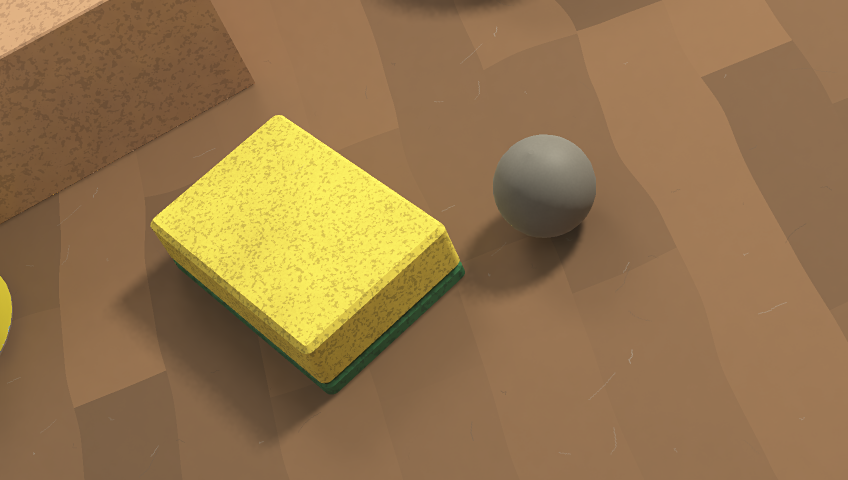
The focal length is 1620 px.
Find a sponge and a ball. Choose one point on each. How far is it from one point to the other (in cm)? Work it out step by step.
Sponge: pixel (309, 251), depth ≈ 56.5 cm
Ball: pixel (544, 186), depth ≈ 54.5 cm
Offset in the image plane ≈ 8.4 cm
Depth offset = 56.5 - 54.5 = 2.0 cm
Total distance = sqrt(offset in the image plane^2 + depth offset^2) = sqrt(8.4^2 + 2.0^2) = 8.6 cm
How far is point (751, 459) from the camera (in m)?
0.49
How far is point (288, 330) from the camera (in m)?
0.54
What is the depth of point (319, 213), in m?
0.57
